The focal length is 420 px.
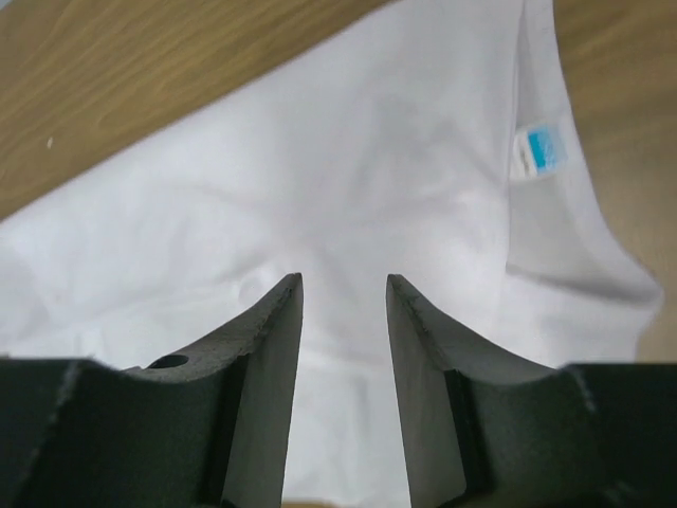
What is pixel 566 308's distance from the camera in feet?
0.764

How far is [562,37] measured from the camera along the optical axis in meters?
0.224

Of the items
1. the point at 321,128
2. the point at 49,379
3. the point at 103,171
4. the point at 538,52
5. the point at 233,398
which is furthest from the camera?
the point at 103,171

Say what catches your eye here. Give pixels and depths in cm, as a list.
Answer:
- small blue-white tag (542, 148): 23.9 cm

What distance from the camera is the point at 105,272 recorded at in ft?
1.287

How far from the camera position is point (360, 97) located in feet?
0.885

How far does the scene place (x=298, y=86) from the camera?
0.282 metres

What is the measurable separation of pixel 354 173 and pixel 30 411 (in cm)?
26.1

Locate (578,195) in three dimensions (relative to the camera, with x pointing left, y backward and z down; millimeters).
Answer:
(-142, -238, -22)

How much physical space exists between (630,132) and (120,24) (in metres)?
0.371

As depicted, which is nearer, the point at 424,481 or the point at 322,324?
the point at 424,481

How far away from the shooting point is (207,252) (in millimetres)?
342

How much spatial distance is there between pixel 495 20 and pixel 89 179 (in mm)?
361

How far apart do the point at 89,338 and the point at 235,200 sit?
0.262m

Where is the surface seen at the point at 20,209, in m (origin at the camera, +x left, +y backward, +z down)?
(0.342, -0.418, -0.022)

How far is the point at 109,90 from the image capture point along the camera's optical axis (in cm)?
33.9

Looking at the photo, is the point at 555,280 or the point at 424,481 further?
the point at 555,280

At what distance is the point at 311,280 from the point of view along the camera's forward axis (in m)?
0.311
